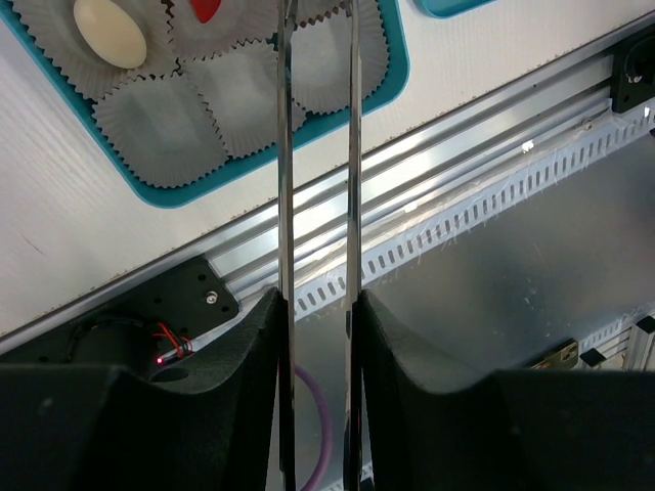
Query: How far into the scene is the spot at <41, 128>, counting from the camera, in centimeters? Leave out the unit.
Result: 24.5
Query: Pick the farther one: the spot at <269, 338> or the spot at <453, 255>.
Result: spot at <453, 255>
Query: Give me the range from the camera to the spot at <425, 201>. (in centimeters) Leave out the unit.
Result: 37.9
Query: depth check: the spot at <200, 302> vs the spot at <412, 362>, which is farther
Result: spot at <200, 302>
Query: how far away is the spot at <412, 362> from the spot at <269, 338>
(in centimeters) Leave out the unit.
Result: 3.5
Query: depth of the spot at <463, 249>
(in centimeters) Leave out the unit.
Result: 43.1
